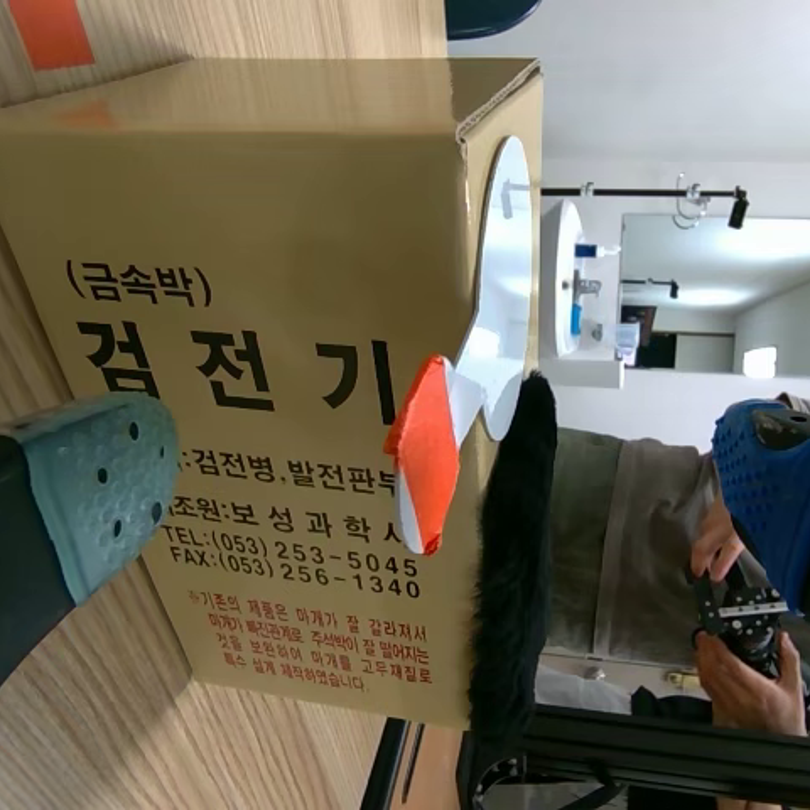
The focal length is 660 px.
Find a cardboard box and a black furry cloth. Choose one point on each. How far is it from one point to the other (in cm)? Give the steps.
Cardboard box: pixel (243, 235), depth ≈ 12.3 cm
Black furry cloth: pixel (513, 577), depth ≈ 16.2 cm
Offset across the image ≈ 9.0 cm
Depth offset = 16.2 - 12.3 = 3.9 cm
Distance = √(offset across the image² + depth offset²) = √(9.0² + 3.9²) = 9.8 cm
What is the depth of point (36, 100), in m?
0.145
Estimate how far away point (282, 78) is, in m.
0.162
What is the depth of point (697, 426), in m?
2.427
